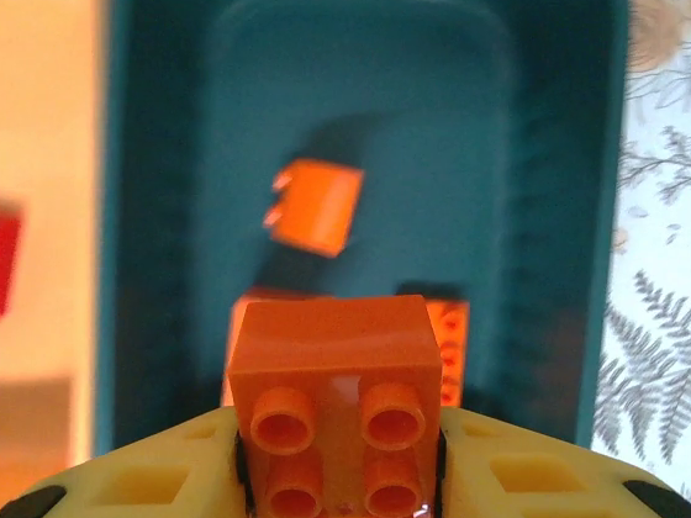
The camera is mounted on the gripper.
Which has more distance from the camera: the orange brick @ column 335, row 378 or the teal dish @ column 159, row 199?
Answer:
the teal dish
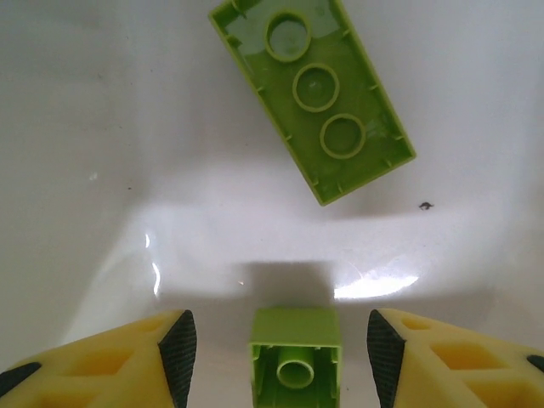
Which has more distance from the camera: point column 149, row 169 or point column 472, row 43?
Answer:
point column 149, row 169
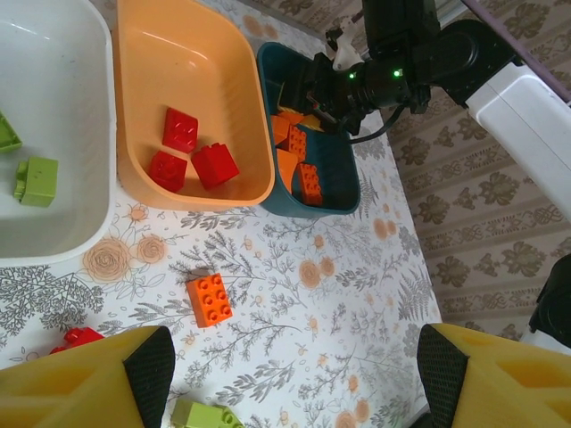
Which has more distance from the camera: point column 451, row 182 or the white dish @ column 54, row 90?
Answer:
point column 451, row 182
